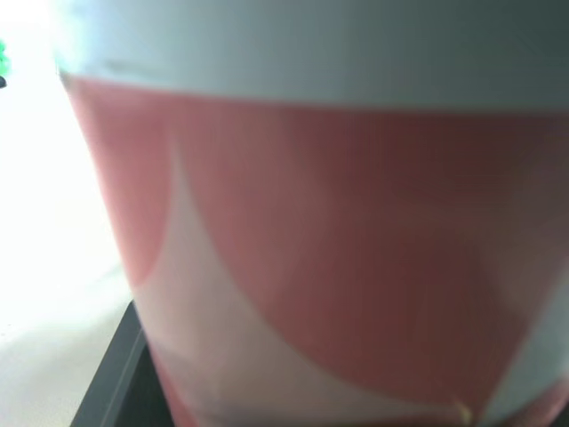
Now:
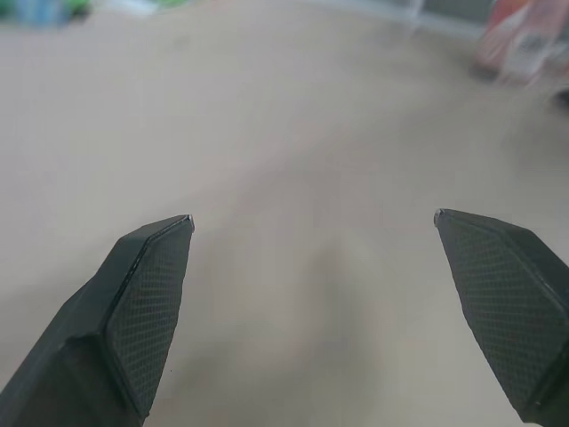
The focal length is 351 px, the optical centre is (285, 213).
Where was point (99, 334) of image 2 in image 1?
on the gripper
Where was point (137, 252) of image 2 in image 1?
on the gripper
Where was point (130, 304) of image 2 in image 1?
on the gripper
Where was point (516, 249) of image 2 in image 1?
on the gripper
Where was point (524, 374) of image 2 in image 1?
on the gripper
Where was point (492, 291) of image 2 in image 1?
on the gripper
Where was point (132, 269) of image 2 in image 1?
on the gripper
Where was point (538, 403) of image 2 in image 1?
on the gripper
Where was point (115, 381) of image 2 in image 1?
on the gripper
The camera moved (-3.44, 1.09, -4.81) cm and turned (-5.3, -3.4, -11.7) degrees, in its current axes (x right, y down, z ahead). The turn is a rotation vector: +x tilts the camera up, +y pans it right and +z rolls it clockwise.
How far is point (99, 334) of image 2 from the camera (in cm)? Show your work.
Match in image 1: it moves with the camera, so can't triangulate
Depth by eye ≈ 5.5 cm
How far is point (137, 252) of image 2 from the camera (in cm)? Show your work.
Match in image 1: it moves with the camera, so can't triangulate
Depth by eye ≈ 7.0 cm
